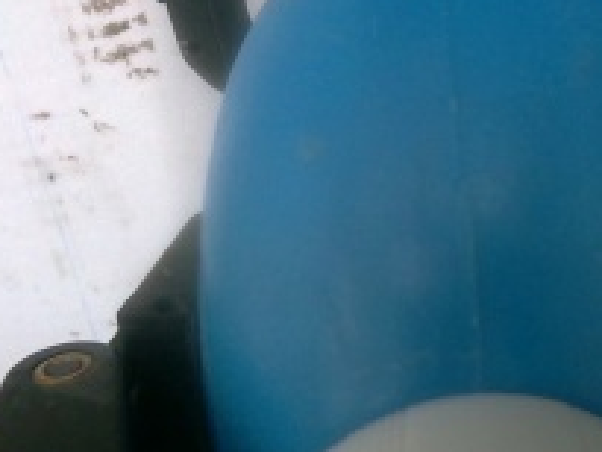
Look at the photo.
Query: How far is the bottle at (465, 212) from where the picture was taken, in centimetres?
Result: 6.6 centimetres
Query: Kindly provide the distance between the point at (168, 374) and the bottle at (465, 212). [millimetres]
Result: 42 millimetres
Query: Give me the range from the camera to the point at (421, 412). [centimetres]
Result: 6.0 centimetres
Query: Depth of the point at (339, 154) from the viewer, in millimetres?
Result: 70 millimetres
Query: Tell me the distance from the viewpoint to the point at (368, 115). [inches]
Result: 2.8 inches
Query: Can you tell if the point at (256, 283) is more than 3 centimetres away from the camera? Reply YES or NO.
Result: YES
